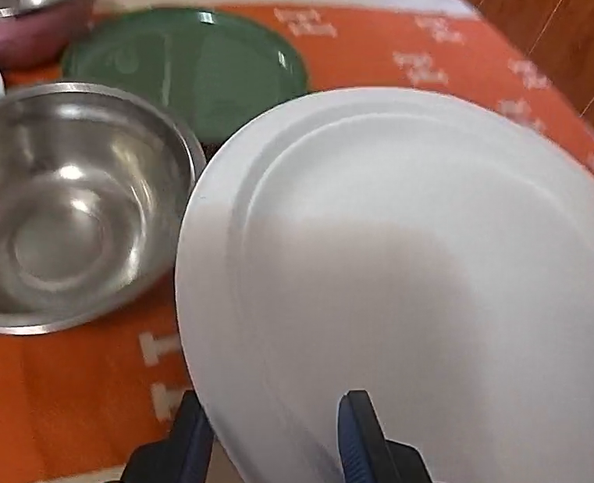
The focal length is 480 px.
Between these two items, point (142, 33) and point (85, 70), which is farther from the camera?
point (142, 33)

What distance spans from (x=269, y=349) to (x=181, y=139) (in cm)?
13.4

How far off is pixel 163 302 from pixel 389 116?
139 mm

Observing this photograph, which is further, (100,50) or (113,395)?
(100,50)

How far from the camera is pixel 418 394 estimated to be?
0.154m

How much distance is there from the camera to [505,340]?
6.99 inches

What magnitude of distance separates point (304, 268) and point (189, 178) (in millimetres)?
88

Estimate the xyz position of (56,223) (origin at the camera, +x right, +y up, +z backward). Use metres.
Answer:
(-0.130, 0.012, -0.239)

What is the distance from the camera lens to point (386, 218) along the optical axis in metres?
0.189

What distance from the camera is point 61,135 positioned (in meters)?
0.240

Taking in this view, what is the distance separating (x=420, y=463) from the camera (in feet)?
0.289

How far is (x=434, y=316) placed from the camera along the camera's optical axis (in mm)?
174

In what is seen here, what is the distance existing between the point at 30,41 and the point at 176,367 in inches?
9.65

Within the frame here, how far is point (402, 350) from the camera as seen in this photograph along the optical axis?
0.530 ft

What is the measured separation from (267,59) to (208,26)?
62 millimetres

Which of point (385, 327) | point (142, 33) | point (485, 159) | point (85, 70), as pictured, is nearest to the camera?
point (385, 327)

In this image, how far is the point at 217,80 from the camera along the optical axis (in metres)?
0.333

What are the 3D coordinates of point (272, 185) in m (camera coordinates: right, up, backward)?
(-0.008, 0.020, -0.169)

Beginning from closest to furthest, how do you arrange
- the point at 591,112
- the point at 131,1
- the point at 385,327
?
the point at 385,327 → the point at 131,1 → the point at 591,112

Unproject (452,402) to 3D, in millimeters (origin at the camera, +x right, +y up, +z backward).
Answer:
(56, -56, -157)

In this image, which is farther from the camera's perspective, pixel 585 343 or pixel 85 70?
pixel 85 70

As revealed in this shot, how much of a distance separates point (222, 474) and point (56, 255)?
138 millimetres

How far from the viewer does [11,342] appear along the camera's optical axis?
197mm
